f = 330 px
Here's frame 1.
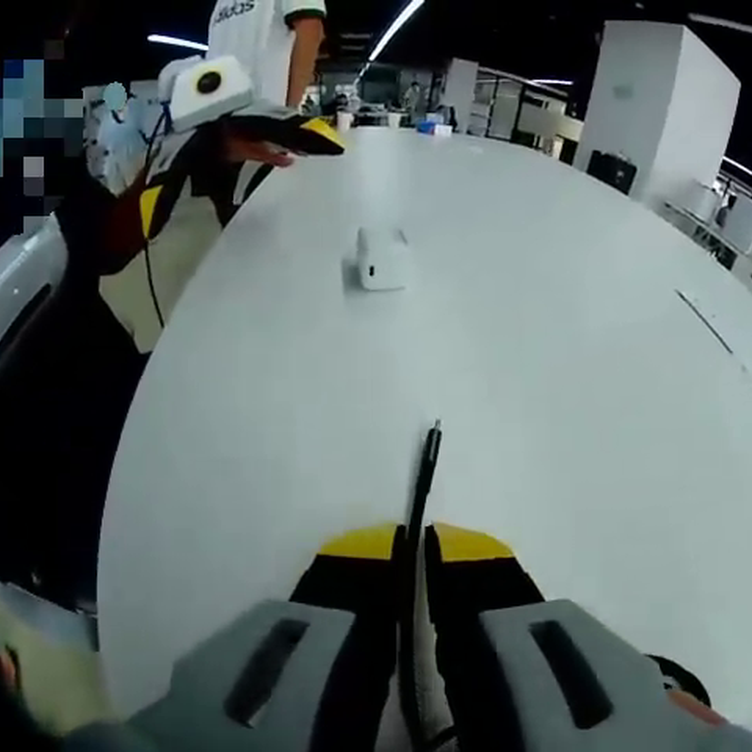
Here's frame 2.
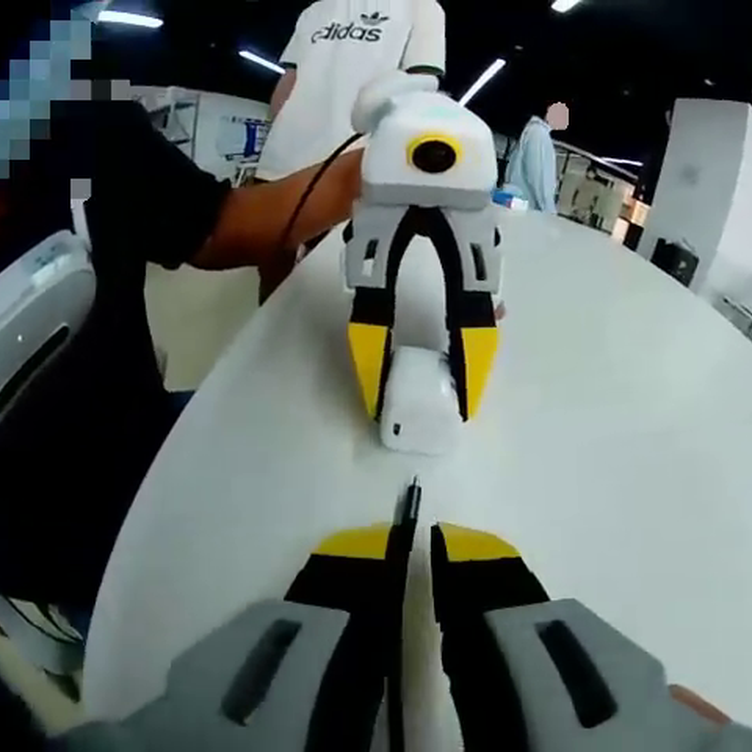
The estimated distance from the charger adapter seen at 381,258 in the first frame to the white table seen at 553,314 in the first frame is 14 cm.
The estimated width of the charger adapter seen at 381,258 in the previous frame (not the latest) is 4 cm.
